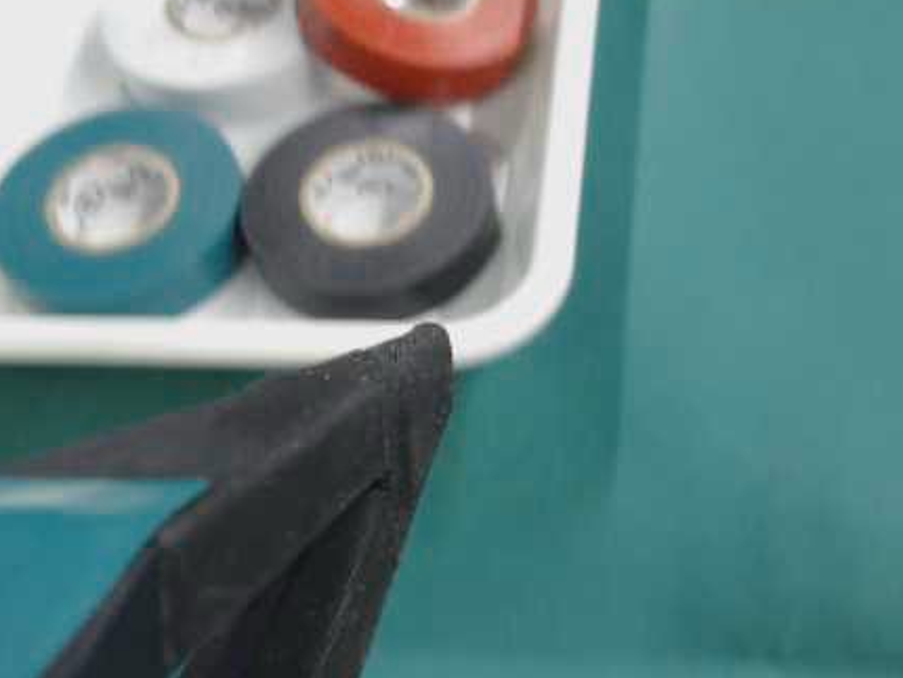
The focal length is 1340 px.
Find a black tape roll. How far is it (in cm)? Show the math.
Pixel: (370, 219)
Endpoints: (242, 210), (494, 210)
Size in pixels = 494 − 242 = 252 px
Actual size ≈ 7.1 cm
Distance = focal length × actual size ÷ size in pixels = 1340 × 7.1 ÷ 252 = 37.8 cm
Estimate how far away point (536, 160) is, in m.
0.38
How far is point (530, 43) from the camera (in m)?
0.43
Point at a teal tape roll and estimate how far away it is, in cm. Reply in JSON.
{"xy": [118, 208], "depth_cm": 40.1}
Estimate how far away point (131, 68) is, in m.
0.41
